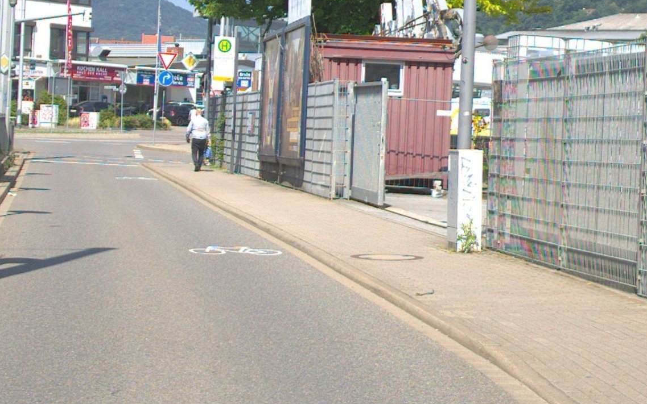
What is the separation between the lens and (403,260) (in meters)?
19.4

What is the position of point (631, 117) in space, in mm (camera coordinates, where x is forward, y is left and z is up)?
(16772, -2649, 723)

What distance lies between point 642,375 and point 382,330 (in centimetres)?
291

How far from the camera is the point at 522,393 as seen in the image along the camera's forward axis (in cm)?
1084

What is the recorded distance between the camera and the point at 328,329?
13725 millimetres

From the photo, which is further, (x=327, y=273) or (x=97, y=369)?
(x=327, y=273)

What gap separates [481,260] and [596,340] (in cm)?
640

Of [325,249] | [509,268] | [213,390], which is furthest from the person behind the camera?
[325,249]

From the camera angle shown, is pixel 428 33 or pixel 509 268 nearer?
pixel 509 268

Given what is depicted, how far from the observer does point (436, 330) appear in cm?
1388

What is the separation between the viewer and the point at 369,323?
14196 millimetres

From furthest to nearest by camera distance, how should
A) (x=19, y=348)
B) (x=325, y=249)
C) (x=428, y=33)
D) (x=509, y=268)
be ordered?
(x=428, y=33) > (x=325, y=249) > (x=509, y=268) > (x=19, y=348)

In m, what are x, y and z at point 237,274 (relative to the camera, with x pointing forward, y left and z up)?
(18.04, 0.80, -0.66)

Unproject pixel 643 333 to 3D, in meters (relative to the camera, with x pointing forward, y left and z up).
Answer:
(13.43, -2.20, -0.90)

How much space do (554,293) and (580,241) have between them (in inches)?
83.8

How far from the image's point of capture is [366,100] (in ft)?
110

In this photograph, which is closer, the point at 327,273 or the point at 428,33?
the point at 327,273

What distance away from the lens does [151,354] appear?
11.9 m

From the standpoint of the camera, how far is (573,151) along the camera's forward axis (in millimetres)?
20227

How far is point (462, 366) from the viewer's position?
39.0ft

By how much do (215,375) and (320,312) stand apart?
12.4ft

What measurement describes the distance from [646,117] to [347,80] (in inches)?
711

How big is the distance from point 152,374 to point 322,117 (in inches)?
1029
